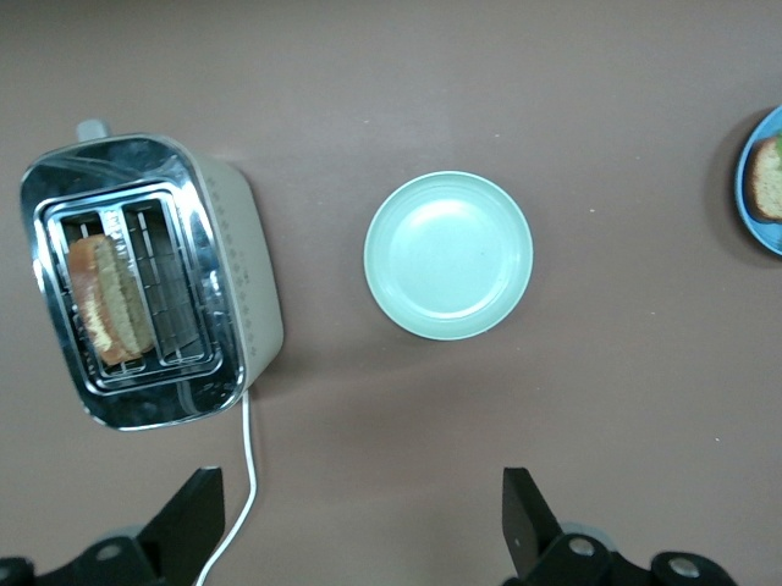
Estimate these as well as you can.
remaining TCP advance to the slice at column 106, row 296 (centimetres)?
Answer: Roughly 20.0 cm.
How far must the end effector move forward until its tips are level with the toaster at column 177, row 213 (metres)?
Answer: 0.235 m in the pointing direction.
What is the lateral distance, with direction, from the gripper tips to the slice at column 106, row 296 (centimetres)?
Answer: 21.0 cm to the left, roughly.
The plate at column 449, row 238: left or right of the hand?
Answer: My answer: right.
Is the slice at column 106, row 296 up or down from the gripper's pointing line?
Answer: Shift up.
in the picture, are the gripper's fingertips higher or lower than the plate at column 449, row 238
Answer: In the picture, the gripper's fingertips appear lower than the plate at column 449, row 238.
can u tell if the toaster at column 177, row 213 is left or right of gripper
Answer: The toaster at column 177, row 213? left.
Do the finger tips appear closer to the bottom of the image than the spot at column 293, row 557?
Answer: No.
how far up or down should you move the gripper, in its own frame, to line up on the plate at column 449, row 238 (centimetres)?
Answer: It's 9.8 cm up.
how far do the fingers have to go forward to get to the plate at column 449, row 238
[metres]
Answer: 0.418 m forward.
